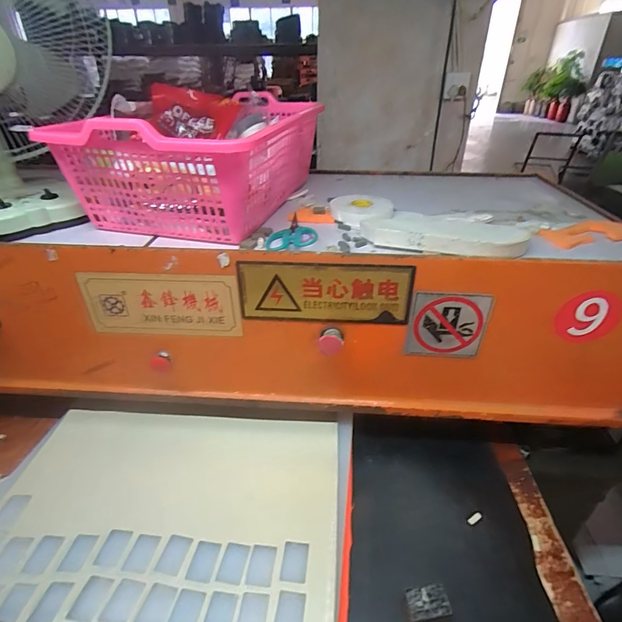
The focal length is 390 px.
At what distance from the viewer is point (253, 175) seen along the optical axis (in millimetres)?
618

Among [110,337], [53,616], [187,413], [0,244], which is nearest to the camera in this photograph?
[53,616]

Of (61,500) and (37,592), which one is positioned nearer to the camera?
(37,592)

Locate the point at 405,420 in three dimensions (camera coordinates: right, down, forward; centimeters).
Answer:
(20.4, 23.6, 83.1)

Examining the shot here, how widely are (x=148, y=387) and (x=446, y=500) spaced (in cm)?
59.9

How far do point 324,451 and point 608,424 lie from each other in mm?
523

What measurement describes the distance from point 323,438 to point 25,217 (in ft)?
2.19

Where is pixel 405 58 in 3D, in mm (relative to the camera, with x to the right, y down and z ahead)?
(350, -933, 1427)

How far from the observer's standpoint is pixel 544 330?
635 mm

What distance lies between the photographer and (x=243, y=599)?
52.7cm

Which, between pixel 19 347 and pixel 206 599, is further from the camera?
pixel 19 347

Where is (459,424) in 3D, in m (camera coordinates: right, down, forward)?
(0.319, 0.244, 0.827)

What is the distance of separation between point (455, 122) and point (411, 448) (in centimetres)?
133.4

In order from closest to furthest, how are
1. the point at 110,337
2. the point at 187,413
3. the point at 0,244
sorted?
the point at 0,244
the point at 110,337
the point at 187,413

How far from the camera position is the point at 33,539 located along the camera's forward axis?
0.60 m

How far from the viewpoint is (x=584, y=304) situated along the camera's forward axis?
0.61 metres

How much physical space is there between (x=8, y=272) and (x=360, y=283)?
0.59 m

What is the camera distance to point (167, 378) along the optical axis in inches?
29.99

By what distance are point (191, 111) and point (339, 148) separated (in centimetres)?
98.8

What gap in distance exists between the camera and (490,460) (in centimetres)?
76.5

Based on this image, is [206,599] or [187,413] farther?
[187,413]

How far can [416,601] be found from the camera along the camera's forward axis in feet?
1.75

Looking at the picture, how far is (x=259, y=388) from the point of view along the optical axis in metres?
0.75
